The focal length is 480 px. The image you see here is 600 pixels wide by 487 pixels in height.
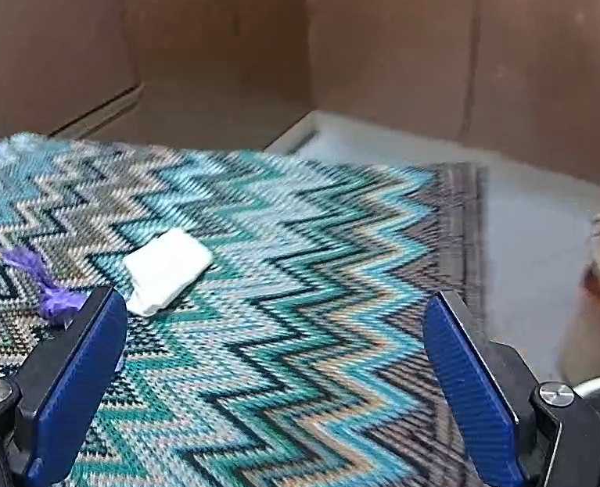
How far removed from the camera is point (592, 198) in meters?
1.070

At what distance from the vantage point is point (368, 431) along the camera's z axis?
0.274m

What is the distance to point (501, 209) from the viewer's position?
44.28 inches

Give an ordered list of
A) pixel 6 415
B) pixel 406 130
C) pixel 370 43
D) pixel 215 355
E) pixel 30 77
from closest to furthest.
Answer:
pixel 6 415, pixel 215 355, pixel 30 77, pixel 370 43, pixel 406 130

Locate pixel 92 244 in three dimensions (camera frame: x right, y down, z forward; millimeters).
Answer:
(-185, 5, 407)

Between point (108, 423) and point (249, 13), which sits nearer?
point (108, 423)

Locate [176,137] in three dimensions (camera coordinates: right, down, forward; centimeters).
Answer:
(-24.3, -20.6, 91.1)

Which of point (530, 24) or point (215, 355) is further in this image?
point (530, 24)

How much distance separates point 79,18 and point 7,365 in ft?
1.785

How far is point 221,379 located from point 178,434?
48 mm

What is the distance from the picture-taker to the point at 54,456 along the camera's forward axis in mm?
73

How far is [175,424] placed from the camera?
0.929 feet

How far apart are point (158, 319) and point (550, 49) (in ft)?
3.261

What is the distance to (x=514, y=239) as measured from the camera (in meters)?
1.043

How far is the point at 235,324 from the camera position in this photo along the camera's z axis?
0.344m

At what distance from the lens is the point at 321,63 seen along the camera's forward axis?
125.1cm

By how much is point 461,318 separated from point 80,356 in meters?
0.083

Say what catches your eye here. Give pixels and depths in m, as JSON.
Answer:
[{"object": "rug", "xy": [265, 418], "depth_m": 0.287}]
